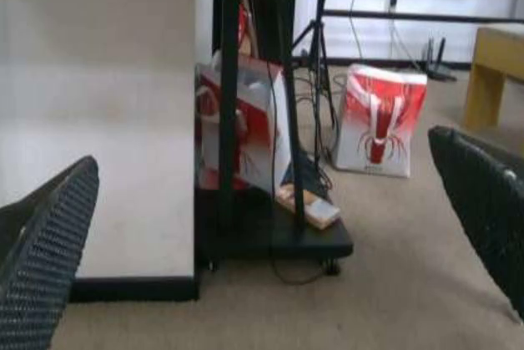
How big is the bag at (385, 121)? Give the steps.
Actual size ≈ 27.3 cm
Opposite edges: (339, 113), (414, 127)
Size in pixels = √((414 - 339)² + (127 - 113)²) = 76 px
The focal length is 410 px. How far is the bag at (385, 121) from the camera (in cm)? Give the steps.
Depth = focal length × actual size / size in pixels = 410 × 27.3 / 76 = 147.3 cm
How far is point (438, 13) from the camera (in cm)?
305.9
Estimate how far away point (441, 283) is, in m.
1.075
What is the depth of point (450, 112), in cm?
227.1
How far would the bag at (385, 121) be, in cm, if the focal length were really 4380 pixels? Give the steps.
Depth = focal length × actual size / size in pixels = 4380 × 27.3 / 76 = 1573.3 cm
